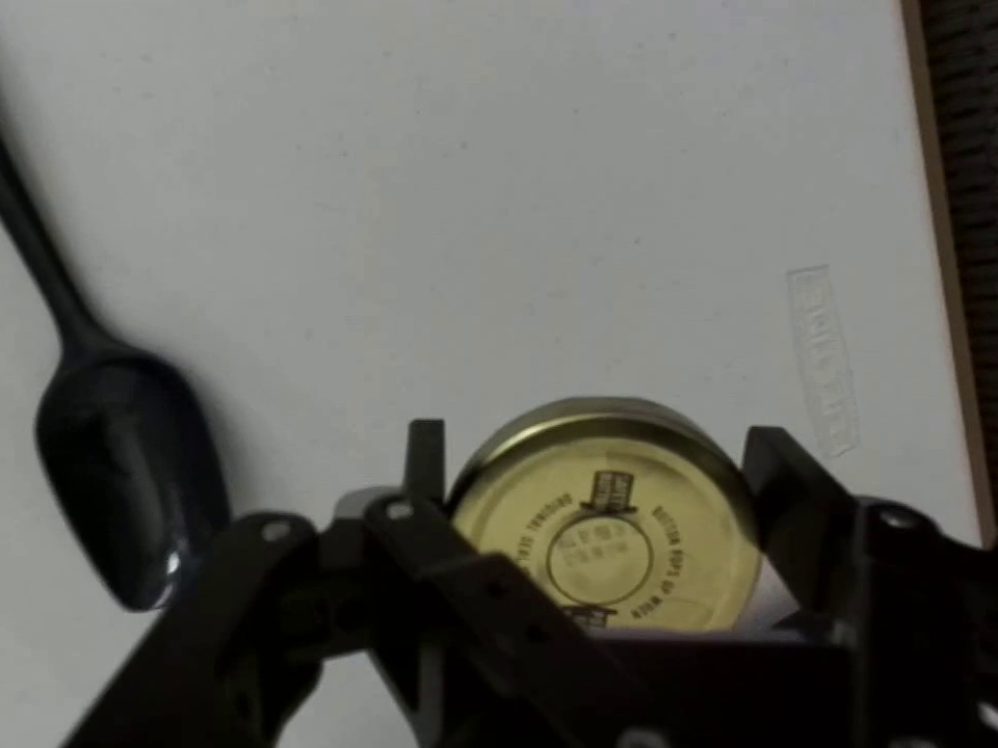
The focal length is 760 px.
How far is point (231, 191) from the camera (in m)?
0.250
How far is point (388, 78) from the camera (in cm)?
24.9
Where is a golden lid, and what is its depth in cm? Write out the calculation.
Pixel: (600, 491)
Edges: (503, 428), (746, 600)
Span in the image = √((746 - 503)² + (600 - 428)²) = 298 px
Physical span ≈ 5.9 cm
Depth = focal length · physical span / span in the image = 760 · 5.9 / 298 = 15.0 cm
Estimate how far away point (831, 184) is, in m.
0.276
